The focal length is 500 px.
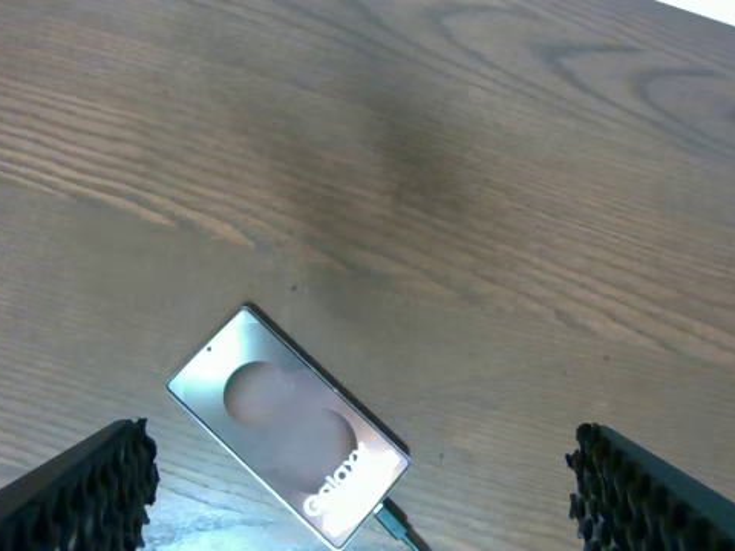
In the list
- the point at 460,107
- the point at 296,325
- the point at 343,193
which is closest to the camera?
the point at 296,325

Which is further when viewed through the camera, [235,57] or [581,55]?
[581,55]

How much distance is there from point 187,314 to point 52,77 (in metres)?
0.216

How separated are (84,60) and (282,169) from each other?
0.582 ft

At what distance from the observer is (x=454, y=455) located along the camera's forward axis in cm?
36.0

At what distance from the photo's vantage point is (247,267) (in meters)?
0.371

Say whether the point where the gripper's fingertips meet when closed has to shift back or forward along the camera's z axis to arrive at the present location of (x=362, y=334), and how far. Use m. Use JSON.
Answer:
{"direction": "forward", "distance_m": 0.277}

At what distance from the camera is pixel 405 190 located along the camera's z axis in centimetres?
40.3

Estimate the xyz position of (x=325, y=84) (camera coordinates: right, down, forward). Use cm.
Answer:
(-3.5, -15.9, 41.6)

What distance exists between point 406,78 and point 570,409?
30.3 cm

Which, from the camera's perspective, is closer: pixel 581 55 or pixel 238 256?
pixel 238 256

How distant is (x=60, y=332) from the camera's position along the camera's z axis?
343mm

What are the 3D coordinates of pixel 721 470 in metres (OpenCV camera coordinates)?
(0.281, 0.155, 0.386)

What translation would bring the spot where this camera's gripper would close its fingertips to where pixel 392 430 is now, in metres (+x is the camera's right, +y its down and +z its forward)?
(0.018, 0.078, 0.263)

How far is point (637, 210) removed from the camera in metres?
0.431

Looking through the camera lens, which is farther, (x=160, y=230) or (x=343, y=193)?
(x=343, y=193)

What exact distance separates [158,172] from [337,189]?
13.6cm

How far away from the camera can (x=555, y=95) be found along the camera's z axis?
0.446 metres

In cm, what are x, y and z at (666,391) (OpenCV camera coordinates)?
(24.2, 9.3, 39.5)

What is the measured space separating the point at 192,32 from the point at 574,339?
400 millimetres

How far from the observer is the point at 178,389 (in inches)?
13.43

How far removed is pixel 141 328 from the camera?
35.1 cm

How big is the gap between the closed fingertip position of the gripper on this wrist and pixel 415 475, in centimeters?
28.2

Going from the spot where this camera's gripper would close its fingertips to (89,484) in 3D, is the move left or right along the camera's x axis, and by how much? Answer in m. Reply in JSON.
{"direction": "left", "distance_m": 0.042}

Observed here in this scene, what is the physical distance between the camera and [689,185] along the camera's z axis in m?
0.445

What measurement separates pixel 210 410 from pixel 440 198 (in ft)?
0.779

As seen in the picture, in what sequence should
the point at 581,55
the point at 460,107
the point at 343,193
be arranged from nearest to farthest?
the point at 343,193, the point at 460,107, the point at 581,55
